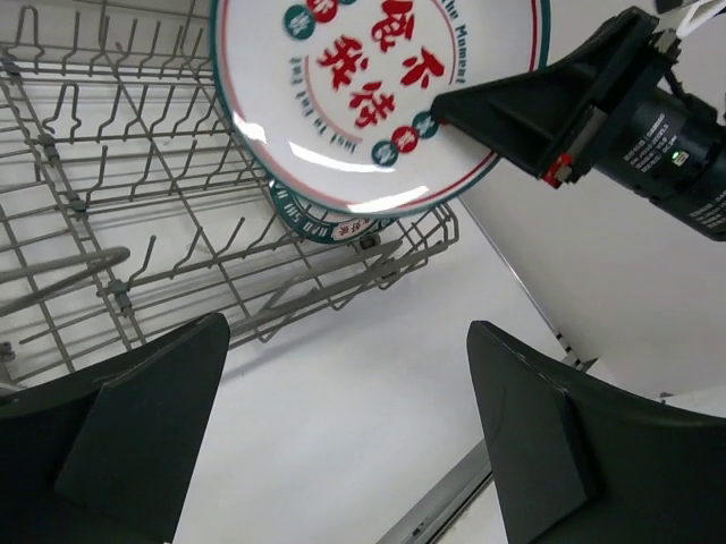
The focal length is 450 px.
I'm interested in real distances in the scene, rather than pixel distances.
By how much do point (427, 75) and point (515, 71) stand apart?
56 millimetres

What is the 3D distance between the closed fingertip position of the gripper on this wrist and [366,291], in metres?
0.491

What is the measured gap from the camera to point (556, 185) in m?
0.272

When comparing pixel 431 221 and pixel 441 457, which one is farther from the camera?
pixel 431 221

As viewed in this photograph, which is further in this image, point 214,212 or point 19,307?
point 214,212

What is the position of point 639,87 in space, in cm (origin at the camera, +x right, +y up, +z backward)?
(14.9, 10.2, -23.7)

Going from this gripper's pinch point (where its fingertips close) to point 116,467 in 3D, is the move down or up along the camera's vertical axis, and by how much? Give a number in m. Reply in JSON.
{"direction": "down", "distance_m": 0.021}

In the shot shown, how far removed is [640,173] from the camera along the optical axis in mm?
267

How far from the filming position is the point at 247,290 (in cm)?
53.3

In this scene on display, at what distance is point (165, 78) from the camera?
0.617m

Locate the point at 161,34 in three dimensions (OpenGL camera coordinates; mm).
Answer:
(-274, 328, -599)

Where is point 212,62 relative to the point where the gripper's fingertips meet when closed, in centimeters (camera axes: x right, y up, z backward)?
(-7.8, 13.6, -9.9)

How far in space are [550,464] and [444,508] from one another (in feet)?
1.669

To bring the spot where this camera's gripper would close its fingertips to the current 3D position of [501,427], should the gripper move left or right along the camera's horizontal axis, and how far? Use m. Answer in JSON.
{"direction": "right", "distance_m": 0.041}

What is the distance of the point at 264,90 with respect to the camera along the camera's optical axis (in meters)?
0.262

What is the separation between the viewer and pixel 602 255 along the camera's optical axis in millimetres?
803

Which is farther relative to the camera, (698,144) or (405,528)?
(405,528)

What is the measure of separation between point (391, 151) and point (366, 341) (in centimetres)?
34.0

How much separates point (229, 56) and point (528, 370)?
0.238 metres

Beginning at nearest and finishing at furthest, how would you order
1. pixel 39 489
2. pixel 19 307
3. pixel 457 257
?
pixel 39 489, pixel 19 307, pixel 457 257

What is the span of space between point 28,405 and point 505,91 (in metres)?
0.281

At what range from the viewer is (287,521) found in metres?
0.428

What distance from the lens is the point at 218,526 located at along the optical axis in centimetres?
39.7

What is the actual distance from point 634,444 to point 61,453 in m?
0.085

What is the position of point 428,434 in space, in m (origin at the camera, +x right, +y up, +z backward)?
(0.083, -0.203, -0.568)

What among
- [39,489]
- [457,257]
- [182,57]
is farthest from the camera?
[457,257]

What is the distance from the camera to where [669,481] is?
54 mm
